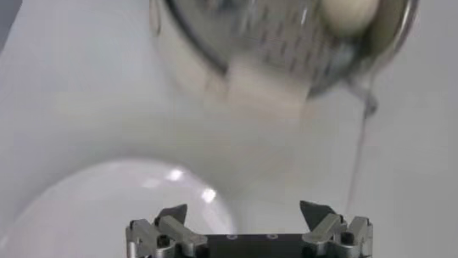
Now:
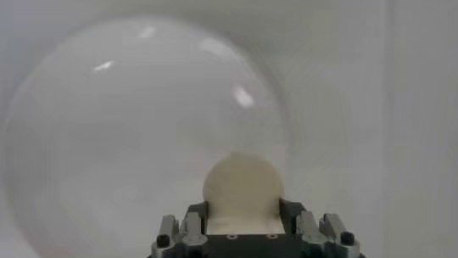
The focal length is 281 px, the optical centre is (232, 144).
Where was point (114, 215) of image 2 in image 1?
out of view
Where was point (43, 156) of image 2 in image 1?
[32, 252]
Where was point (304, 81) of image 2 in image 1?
[268, 225]
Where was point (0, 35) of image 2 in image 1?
[37, 147]
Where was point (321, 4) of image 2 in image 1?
[296, 165]
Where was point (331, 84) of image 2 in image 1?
[291, 231]
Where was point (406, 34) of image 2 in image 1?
[361, 202]
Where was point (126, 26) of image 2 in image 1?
[136, 160]
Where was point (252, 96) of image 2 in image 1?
hidden
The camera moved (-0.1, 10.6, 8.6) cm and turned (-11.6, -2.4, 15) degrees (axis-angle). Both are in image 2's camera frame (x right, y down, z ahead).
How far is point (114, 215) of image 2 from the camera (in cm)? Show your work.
In image 1: out of view, so can't triangulate
Depth ≈ 32.1 cm
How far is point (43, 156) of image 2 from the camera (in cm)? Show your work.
In image 1: (32, 252)
Lens distortion: small
Without the rotation = (32, 252) rotated by (11.6, 2.4, -15) degrees = (86, 231)
Disparity in y = 231 − 156 = 75 px
Pixels from centre = 231 − 144 = 87 px
Depth = (focal length × move down − pixels from centre × move ahead) / disparity = (281 × 10.6 − 87 × 8.6) / 75 = (2978.6 − 748.2) / 75 = 2230.4 / 75 = 29.7 cm
